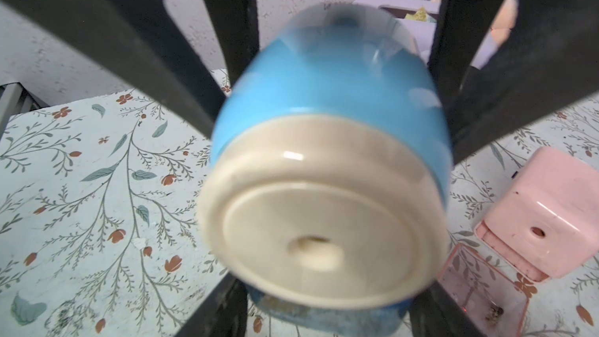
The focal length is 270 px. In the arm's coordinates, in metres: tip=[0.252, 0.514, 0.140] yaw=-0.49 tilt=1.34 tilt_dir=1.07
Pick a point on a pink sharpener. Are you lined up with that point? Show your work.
Pink sharpener: at (546, 227)
Where the gripper would land if lowered vertically: (330, 284)
Error right in the picture ≈ 0.140 m
Error up in the picture ≈ 0.053 m
Picture right, in the arm's axes = (cos(yaw), sin(yaw)) = (cos(-0.49), sin(-0.49)) = (0.882, -0.471)
Picture up, in the arm's axes = (-sin(yaw), cos(yaw)) = (0.471, 0.882)
Move = error right * picture right + error up * picture up = 0.140 * (0.882, -0.471) + 0.053 * (0.471, 0.882) = (0.148, -0.019) m
New position = tip + move = (0.252, 0.514) + (0.148, -0.019) = (0.400, 0.495) m
Length of the move = sqrt(0.148^2 + (-0.019)^2) = 0.149 m
Lined up (within 0.02 m)? 0.149 >= 0.02, so no
